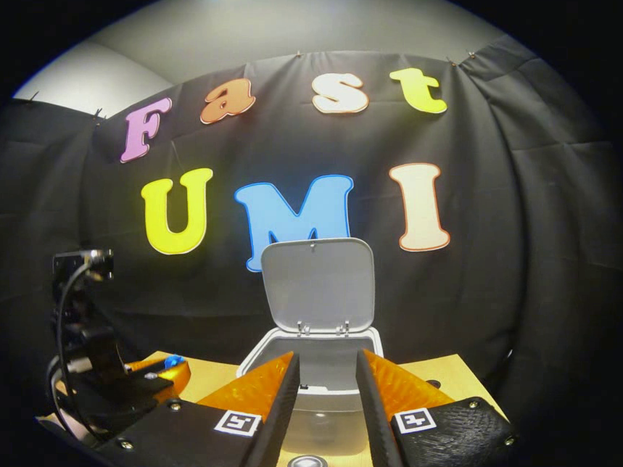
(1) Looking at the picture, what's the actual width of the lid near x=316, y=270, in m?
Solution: Best guess: 0.200 m.
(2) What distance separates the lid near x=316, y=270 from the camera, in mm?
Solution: I'd say 395 mm.
